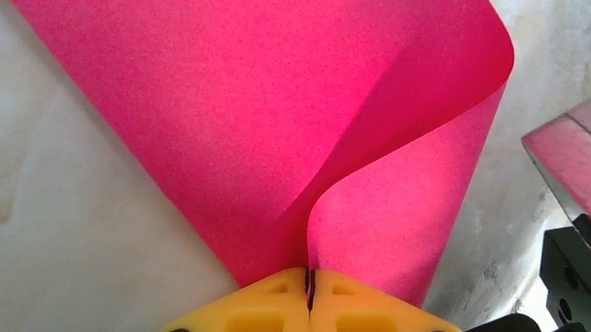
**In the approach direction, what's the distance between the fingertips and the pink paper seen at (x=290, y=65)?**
0.012 m

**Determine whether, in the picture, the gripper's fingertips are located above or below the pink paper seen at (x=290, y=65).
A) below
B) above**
A)

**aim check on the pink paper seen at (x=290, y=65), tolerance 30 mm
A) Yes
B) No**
B)

